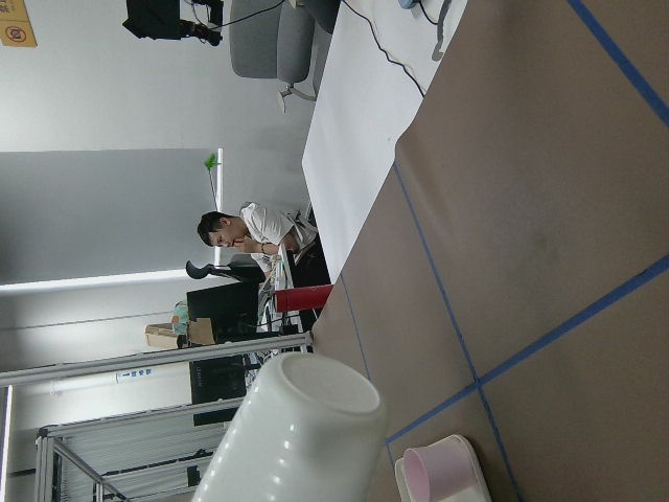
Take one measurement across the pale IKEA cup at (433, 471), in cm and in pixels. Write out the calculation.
Physical size ≈ 10.3 cm
Endpoints: (406, 480), (472, 460)
Apparent size = √((472 - 406)² + (480 - 460)²) = 69 px
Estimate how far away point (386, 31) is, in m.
1.07
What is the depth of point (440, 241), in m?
0.72
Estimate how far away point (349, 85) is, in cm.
131.2
